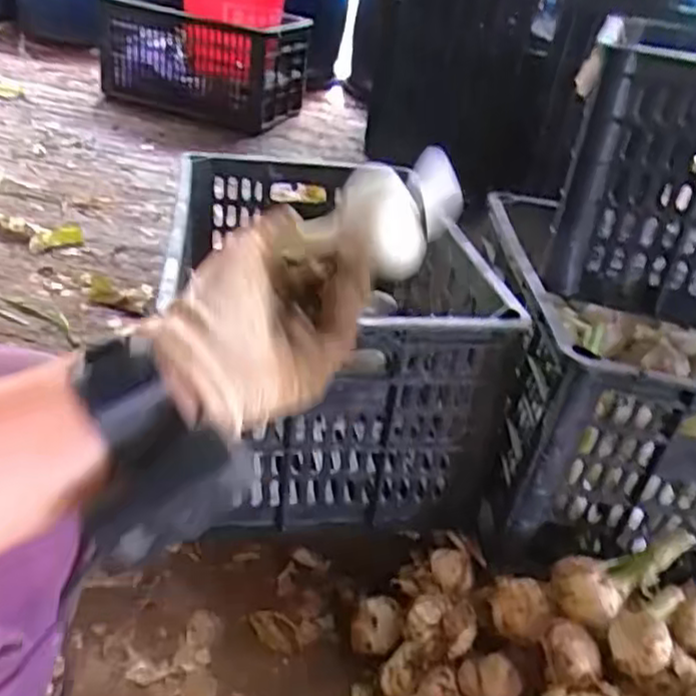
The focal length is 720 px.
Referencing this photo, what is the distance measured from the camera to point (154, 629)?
67.5 cm

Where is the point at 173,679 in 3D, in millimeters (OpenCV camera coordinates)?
(-156, 297, 642)

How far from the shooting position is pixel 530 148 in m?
1.376

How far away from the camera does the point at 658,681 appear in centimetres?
52.0

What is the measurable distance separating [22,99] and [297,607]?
44.37 inches

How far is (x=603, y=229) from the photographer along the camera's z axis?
0.646 meters

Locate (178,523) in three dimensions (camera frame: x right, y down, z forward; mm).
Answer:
(-69, 72, 293)

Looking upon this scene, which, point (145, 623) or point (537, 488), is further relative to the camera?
point (145, 623)

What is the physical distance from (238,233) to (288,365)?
3.05 inches

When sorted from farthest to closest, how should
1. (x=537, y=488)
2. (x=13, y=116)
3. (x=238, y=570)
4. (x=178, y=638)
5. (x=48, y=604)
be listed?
(x=13, y=116) → (x=238, y=570) → (x=178, y=638) → (x=537, y=488) → (x=48, y=604)

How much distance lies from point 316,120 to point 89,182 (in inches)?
25.45

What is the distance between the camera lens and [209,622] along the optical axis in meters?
0.690

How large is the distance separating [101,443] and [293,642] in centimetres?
45.6

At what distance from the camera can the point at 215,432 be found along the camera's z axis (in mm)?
294

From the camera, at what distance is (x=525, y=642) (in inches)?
23.03

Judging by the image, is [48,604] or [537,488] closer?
[48,604]

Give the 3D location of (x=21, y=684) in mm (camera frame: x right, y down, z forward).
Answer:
(-175, 180, 384)

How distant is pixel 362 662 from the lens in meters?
0.665

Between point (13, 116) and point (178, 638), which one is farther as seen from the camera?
point (13, 116)

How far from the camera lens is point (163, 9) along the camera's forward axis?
130.2 centimetres

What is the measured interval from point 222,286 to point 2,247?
0.768 meters

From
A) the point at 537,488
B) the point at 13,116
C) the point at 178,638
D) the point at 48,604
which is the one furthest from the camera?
the point at 13,116

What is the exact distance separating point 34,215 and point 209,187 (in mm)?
373
